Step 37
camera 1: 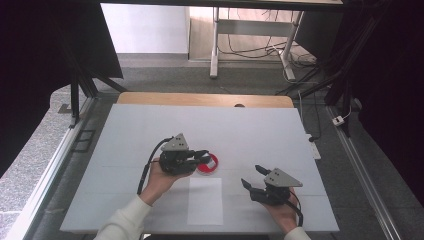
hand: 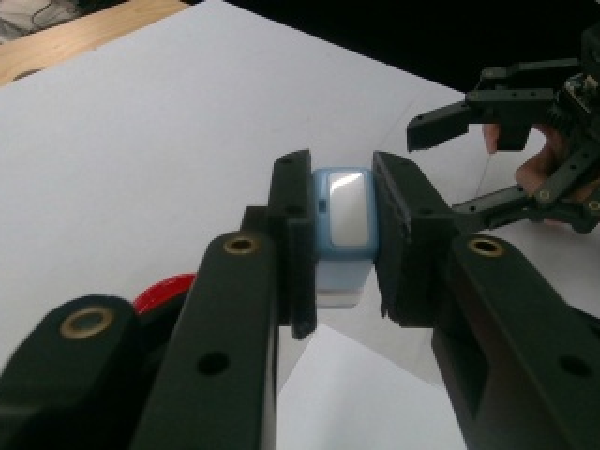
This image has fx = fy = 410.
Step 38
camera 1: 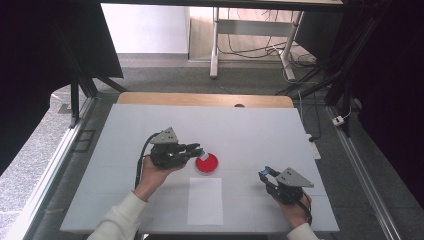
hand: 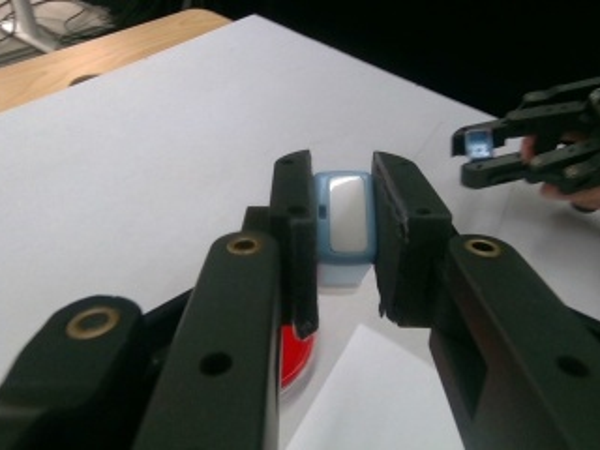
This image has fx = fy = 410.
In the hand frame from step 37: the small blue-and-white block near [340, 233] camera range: 10.5 centimetres
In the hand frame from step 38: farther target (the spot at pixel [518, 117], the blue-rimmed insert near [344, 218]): the spot at pixel [518, 117]
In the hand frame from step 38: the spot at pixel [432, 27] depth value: 64.1 centimetres
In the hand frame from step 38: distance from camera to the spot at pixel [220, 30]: 49.9 centimetres
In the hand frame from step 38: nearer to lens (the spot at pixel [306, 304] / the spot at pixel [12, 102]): the spot at pixel [306, 304]
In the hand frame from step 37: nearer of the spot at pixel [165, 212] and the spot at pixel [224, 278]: the spot at pixel [224, 278]
